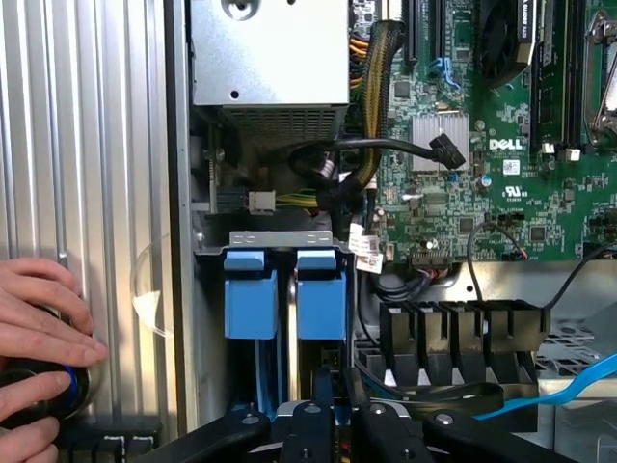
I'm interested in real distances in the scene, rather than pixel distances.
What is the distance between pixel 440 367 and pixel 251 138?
6.95 inches

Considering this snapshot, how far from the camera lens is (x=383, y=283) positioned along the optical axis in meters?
0.31

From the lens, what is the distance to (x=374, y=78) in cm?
21.7

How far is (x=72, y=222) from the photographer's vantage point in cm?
32.6

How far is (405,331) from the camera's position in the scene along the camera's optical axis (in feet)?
0.77

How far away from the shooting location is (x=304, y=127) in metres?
0.19

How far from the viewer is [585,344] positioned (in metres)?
0.29

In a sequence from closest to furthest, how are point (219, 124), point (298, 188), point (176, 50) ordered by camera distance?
point (176, 50) < point (219, 124) < point (298, 188)

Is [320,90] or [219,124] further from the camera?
[219,124]

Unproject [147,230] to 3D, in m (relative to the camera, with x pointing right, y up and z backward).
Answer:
(-0.138, 0.005, -0.327)

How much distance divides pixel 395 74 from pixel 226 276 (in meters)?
0.22

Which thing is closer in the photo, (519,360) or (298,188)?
(519,360)

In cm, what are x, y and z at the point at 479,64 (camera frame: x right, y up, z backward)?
(13.2, 13.1, -28.8)

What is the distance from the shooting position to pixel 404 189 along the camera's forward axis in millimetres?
303

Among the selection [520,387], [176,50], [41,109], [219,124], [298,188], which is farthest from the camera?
[41,109]

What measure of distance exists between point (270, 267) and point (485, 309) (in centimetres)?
15.1

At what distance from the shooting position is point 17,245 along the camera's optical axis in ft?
1.07

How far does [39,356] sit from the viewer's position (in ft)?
0.91

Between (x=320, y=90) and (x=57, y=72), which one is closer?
(x=320, y=90)

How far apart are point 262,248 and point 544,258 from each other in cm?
25.8

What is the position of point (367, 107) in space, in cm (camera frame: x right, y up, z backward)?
(3.5, 7.5, -22.1)

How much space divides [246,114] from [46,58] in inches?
10.47

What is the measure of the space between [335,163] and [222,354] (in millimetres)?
175
